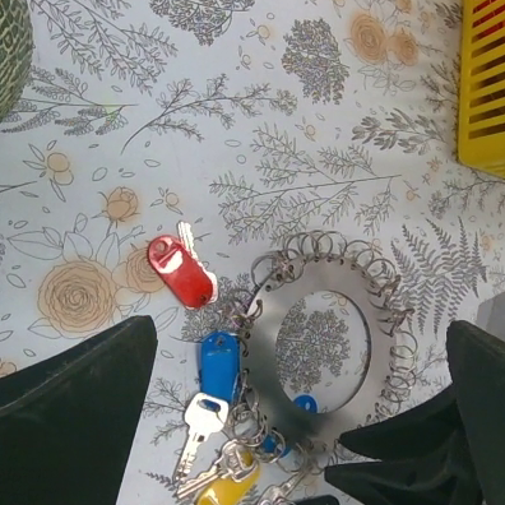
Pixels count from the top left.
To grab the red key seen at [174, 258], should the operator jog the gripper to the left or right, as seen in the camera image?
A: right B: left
B
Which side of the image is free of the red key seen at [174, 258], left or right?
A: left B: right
B
